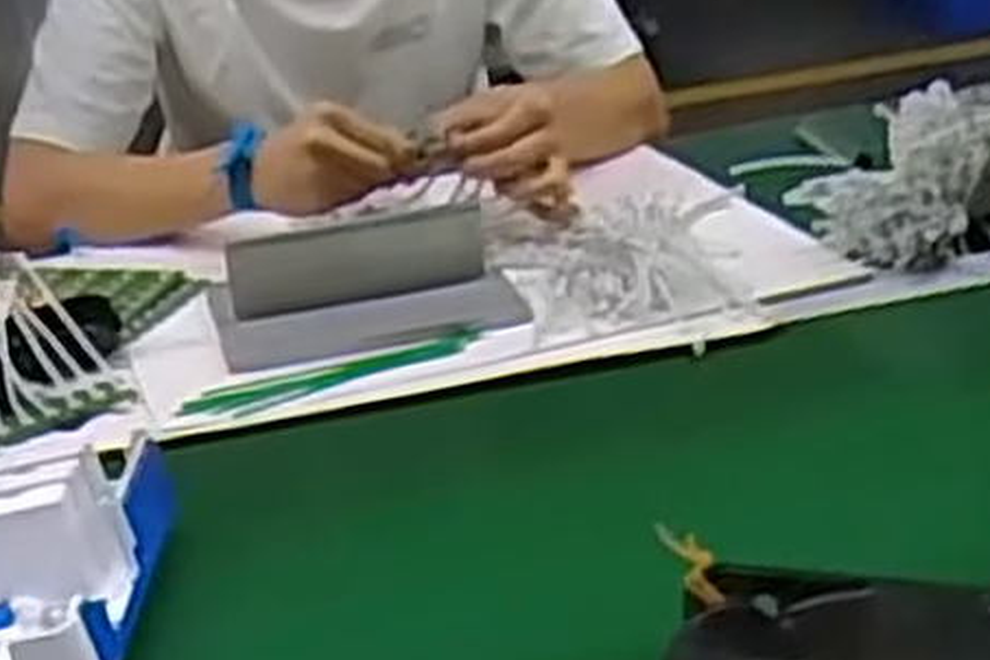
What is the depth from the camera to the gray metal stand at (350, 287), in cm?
109.0
